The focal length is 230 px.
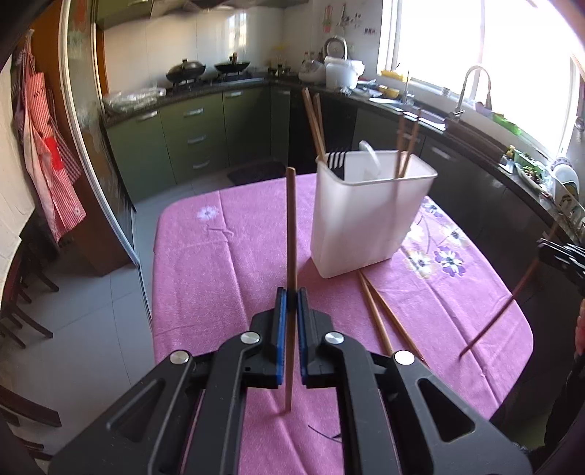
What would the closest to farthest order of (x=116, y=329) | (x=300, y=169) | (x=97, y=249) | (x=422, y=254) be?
(x=422, y=254)
(x=116, y=329)
(x=97, y=249)
(x=300, y=169)

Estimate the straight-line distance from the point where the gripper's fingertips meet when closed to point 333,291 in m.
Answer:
0.180

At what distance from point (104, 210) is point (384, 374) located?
1249mm

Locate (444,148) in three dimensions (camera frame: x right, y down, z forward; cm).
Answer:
(62.9, -37.2, 69.9)

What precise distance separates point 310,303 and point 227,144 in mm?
1703

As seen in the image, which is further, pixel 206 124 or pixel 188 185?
pixel 188 185

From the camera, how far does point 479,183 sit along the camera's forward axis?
0.622 metres

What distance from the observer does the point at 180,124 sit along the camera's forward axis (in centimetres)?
131.2

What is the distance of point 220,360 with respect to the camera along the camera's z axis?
66mm

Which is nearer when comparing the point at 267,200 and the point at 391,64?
the point at 267,200

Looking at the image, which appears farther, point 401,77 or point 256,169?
point 256,169

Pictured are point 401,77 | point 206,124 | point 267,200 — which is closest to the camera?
point 267,200

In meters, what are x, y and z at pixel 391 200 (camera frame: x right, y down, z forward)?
(0.110, -0.043, 0.224)

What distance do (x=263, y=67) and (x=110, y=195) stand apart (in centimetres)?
177.1

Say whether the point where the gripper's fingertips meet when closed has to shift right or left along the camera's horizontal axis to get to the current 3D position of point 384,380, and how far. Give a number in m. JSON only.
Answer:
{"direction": "right", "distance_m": 0.034}

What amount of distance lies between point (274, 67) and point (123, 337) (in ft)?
7.901

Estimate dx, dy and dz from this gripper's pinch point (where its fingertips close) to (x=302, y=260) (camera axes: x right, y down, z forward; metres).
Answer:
(0.019, -0.004, 0.202)

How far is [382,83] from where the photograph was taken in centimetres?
126.0

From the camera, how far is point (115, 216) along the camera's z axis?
0.986m

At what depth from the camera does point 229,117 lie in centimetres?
150.4

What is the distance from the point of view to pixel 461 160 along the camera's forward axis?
0.655 m

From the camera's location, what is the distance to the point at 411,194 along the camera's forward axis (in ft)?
0.753

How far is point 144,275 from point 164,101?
3.772 feet

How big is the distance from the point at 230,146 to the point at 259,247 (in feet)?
5.284

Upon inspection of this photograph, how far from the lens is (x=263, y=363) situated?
7.1cm

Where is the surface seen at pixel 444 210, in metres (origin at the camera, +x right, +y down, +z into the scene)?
(0.686, -0.129, 0.825)

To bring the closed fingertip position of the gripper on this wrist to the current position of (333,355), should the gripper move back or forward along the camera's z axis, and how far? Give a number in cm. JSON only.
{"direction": "back", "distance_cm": 5.7}
